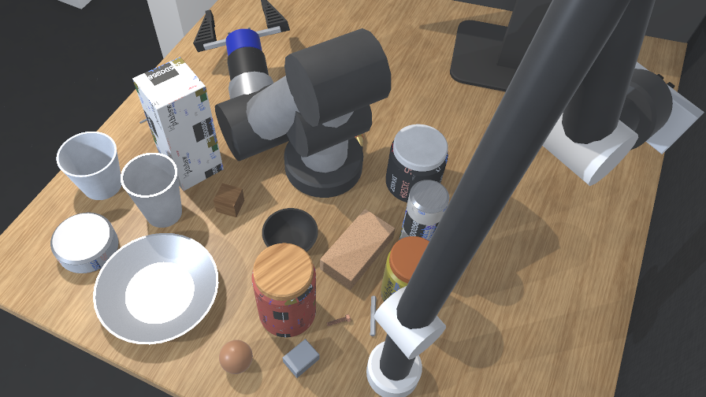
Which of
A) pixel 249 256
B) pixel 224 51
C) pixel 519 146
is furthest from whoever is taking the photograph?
pixel 224 51

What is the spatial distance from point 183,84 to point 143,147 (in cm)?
22.0

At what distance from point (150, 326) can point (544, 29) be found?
2.132ft

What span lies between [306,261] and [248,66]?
15.10 inches

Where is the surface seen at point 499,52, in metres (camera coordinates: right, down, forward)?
(0.270, -0.268, 1.111)

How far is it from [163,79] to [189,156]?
12.6 centimetres

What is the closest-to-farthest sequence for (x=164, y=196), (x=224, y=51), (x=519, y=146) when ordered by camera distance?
(x=519, y=146)
(x=164, y=196)
(x=224, y=51)

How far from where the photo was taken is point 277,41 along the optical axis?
3.738 feet

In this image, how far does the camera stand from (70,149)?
896mm

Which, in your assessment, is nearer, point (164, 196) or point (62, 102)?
point (164, 196)

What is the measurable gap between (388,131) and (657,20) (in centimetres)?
47.9

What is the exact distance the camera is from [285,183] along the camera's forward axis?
37.80 inches

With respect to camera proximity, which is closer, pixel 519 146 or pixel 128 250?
pixel 519 146

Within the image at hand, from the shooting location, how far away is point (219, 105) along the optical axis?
0.92 metres

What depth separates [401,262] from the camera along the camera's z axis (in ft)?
2.52

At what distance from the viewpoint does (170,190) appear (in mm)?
833

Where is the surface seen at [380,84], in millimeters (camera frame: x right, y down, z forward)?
(34, -142, 756)

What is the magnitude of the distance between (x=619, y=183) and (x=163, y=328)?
0.74 m

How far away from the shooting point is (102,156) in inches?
36.72

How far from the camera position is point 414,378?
0.76 m

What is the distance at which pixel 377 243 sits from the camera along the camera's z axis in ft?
2.86

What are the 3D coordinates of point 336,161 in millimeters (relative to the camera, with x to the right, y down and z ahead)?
(-26, -56, 918)
